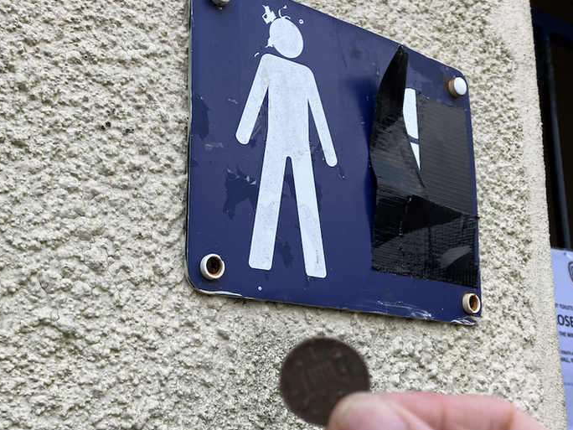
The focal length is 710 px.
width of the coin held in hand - 2.0 centimeters
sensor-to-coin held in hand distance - 16.0 centimeters
